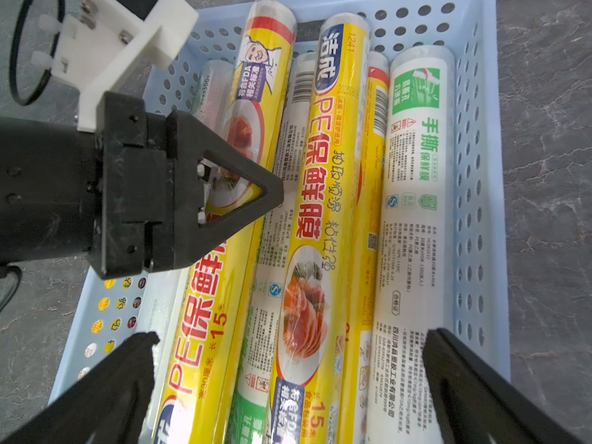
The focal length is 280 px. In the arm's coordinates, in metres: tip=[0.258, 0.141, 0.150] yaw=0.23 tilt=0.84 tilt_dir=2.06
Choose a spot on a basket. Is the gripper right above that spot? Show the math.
Basket: at (439, 11)
Spot straight below the gripper: (321, 334)
Error right in the image ≈ 0.090 m
Error up in the image ≈ 0.199 m
Image right, in the arm's axes = (cos(yaw), sin(yaw)) = (cos(0.23), sin(0.23)) = (0.974, 0.228)
Image up, in the arm's axes = (-sin(yaw), cos(yaw)) = (-0.228, 0.974)
Move = error right × image right + error up × image up = 0.090 × (0.974, 0.228) + 0.199 × (-0.228, 0.974) = (0.042, 0.214) m
Target = tip + move = (0.258, 0.141) + (0.042, 0.214) = (0.300, 0.355) m
Distance to move = √(0.042² + 0.214²) = 0.218 m
Lined up (within 0.02 m)? 0.218 ≥ 0.02, so no
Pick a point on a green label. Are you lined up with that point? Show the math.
Green label: at (416, 86)
Spot straight below the gripper: (321, 334)
Error right in the image ≈ 0.072 m
Error up in the image ≈ 0.158 m
Image right, in the arm's axes = (cos(yaw), sin(yaw)) = (cos(0.23), sin(0.23)) = (0.974, 0.228)
Image up, in the arm's axes = (-sin(yaw), cos(yaw)) = (-0.228, 0.974)
Move = error right × image right + error up × image up = 0.072 × (0.974, 0.228) + 0.158 × (-0.228, 0.974) = (0.034, 0.170) m
Target = tip + move = (0.258, 0.141) + (0.034, 0.170) = (0.292, 0.311) m
Distance to move = √(0.034² + 0.170²) = 0.173 m
Lined up (within 0.02 m)? 0.173 ≥ 0.02, so no
